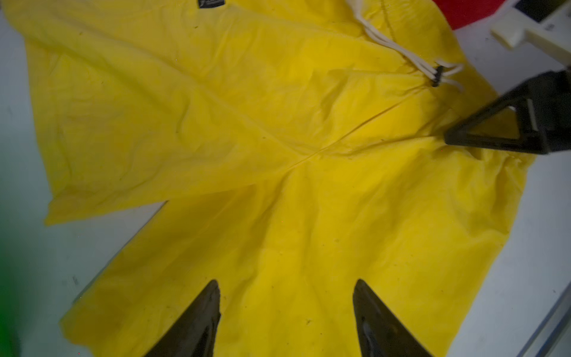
Looking at this photo, what's the depth of point column 137, row 235?
Around 21.7 cm.

Tell me which of point column 266, row 269 and point column 208, row 19 sits nearer to the lens.
Point column 266, row 269.

Determine whether point column 476, row 143 is positioned at a distance of less than 50 cm from the camera. Answer yes or no.
Yes.

Depth of point column 457, row 129 from the viewer?
Around 22.7 cm.

Estimate depth: point column 277, row 139.
Around 24.1 cm.

